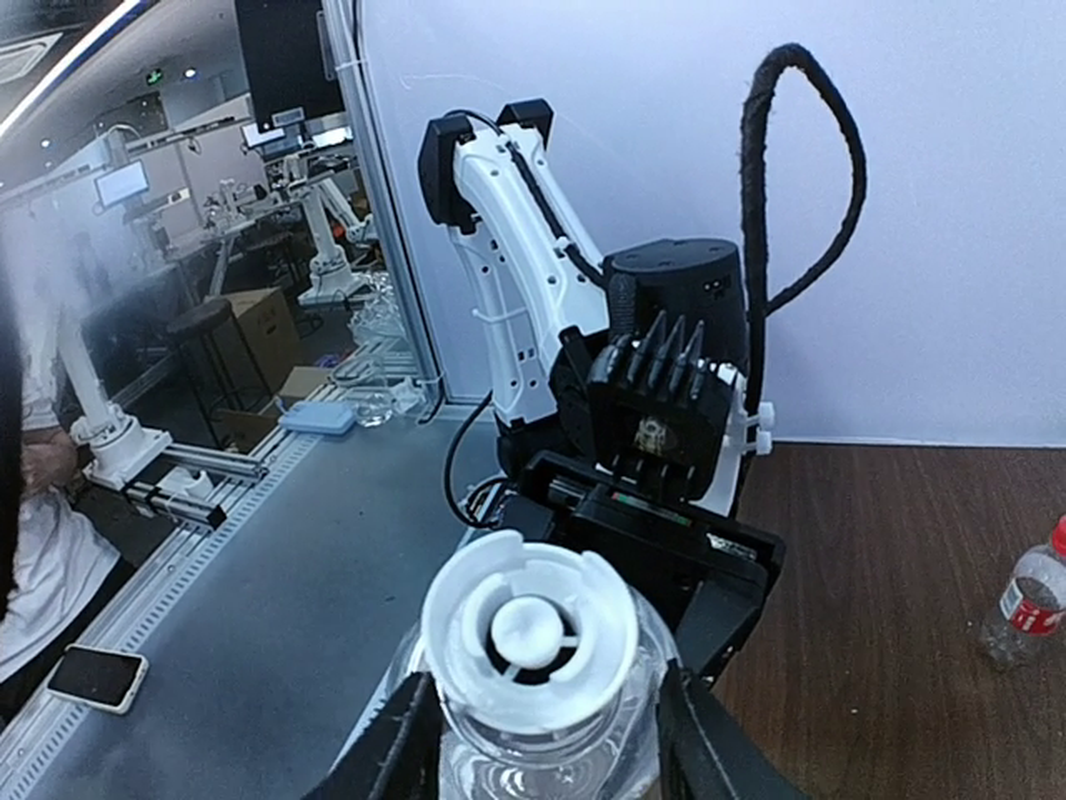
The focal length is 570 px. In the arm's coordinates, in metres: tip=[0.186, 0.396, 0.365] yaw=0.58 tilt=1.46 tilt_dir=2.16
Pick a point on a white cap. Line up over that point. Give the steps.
White cap: at (553, 609)
Where the gripper would land: (550, 699)
Gap right in the image ≈ 0.003 m
Gap up in the image ≈ 0.006 m
Image right, in the arm's axes = (cos(yaw), sin(yaw)) = (cos(0.58), sin(0.58)) = (0.836, 0.548)
Image up, in the arm's axes = (-sin(yaw), cos(yaw)) = (-0.548, 0.836)
Move = gap right * image right + gap up * image up = 0.003 * (0.836, 0.548) + 0.006 * (-0.548, 0.836) = (-0.001, 0.007) m
New position = tip + move = (0.186, 0.396) + (-0.001, 0.007) = (0.185, 0.403) m
Length of the move = sqrt((-0.001)^2 + 0.007^2) = 0.007 m
Lined up before the move (within 0.02 m)? 0.007 < 0.02, so yes
